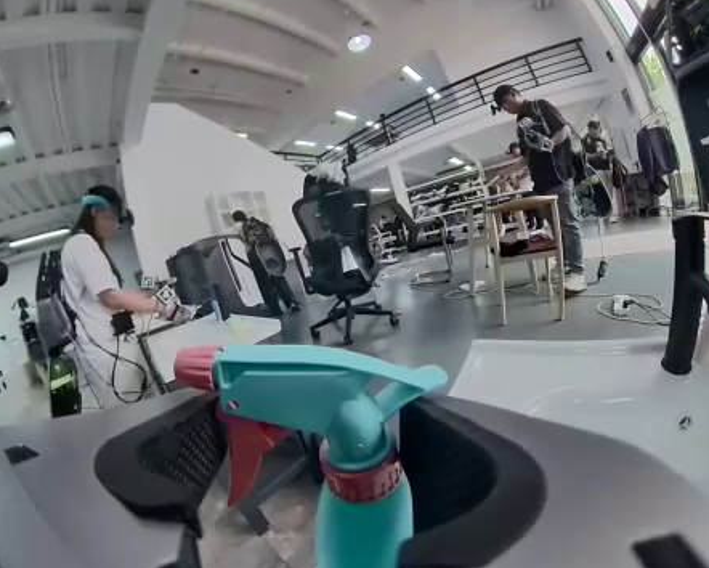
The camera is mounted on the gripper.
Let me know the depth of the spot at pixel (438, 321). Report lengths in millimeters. 1780 millimeters
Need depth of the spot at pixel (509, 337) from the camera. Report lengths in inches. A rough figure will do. 52 inches
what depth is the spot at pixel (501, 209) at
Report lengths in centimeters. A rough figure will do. 118 centimeters
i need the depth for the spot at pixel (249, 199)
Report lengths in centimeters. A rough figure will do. 355 centimeters
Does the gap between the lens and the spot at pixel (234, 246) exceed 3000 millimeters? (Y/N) N
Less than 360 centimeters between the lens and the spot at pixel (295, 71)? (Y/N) N
